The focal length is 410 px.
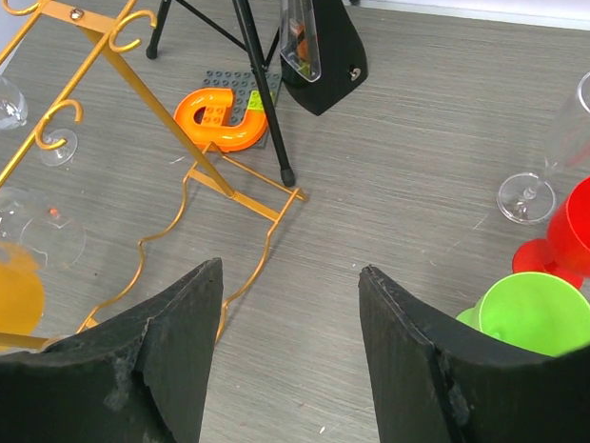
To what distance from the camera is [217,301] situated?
0.14 metres

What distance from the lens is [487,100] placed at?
0.57 meters

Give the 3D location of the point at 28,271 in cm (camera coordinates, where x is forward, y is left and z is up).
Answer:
(38.8, 25.4, -4.8)

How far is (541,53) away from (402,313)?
634mm

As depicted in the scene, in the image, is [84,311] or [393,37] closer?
[84,311]

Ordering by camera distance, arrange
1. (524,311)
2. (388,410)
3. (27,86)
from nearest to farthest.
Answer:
(388,410) → (524,311) → (27,86)

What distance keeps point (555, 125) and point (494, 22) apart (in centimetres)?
31.7

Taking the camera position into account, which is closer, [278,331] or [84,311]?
[278,331]

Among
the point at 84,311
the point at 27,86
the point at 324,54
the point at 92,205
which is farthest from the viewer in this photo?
the point at 27,86

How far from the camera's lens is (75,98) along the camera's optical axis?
707 millimetres

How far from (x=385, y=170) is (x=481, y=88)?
182mm

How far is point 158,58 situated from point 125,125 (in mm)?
134

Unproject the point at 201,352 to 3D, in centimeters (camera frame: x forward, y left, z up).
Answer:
(11.7, 2.7, -3.7)

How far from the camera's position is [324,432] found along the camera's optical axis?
462 mm

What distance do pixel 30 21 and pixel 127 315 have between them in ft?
0.97

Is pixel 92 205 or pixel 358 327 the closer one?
pixel 358 327

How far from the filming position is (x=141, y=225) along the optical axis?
59.7 centimetres

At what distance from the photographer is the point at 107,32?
26.0cm

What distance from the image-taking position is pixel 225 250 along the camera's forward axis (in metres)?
0.56

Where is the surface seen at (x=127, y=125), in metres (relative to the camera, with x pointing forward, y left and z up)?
(0.665, 0.272, 0.155)

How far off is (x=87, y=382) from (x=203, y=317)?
0.212 feet

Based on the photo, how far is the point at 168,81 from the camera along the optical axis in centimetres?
68.1

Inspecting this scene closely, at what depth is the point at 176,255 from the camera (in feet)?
1.87
